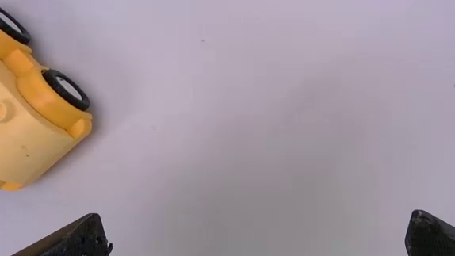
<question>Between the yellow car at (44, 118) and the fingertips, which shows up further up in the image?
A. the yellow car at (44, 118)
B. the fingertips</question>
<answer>A. the yellow car at (44, 118)</answer>
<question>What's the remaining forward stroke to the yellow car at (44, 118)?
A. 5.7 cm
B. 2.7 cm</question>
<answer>A. 5.7 cm</answer>
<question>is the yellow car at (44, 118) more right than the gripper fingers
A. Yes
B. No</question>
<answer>B. No</answer>
